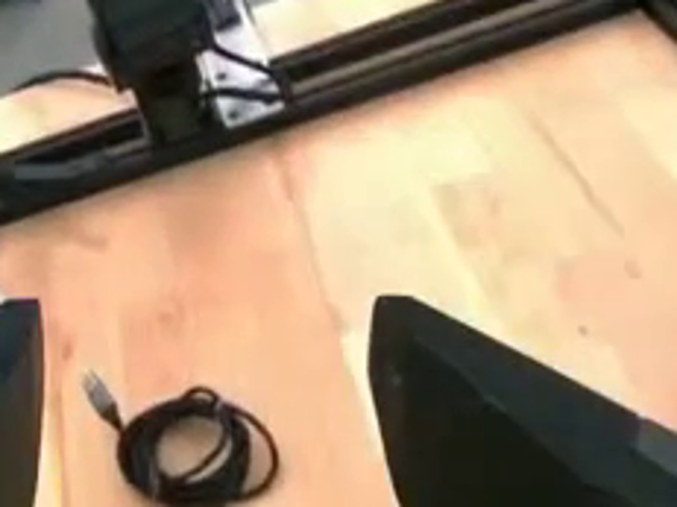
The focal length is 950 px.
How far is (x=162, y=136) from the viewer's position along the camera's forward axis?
29.50 inches

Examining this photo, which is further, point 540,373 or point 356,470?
point 356,470

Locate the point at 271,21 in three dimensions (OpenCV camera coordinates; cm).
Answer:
(-6.2, -21.1, 85.9)

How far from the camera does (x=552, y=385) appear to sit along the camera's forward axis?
88mm

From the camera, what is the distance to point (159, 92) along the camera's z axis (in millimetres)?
723

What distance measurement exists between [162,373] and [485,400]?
0.561 metres

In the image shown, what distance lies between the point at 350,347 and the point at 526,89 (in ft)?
0.841

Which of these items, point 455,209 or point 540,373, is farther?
point 455,209

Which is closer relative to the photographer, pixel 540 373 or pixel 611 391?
pixel 540 373

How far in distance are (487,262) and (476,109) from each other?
148mm

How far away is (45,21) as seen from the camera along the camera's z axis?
8.346 feet

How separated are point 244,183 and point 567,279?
243mm

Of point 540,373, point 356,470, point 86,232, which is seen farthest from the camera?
point 86,232

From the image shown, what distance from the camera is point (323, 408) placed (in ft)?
1.933

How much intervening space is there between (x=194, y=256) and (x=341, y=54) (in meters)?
0.220

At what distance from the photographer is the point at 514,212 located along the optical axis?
66.8 cm

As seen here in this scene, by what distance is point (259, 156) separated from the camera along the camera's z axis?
2.462 ft

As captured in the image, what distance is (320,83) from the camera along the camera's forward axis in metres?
0.774

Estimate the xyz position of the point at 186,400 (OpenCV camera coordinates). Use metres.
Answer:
(-0.095, 0.091, 0.589)

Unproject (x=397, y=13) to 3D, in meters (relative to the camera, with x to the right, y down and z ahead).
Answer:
(0.046, -0.203, 0.817)

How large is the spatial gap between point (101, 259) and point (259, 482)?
9.20 inches

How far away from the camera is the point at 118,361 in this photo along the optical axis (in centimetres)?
63.7

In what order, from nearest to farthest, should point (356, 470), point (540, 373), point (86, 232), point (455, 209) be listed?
point (540, 373), point (356, 470), point (455, 209), point (86, 232)
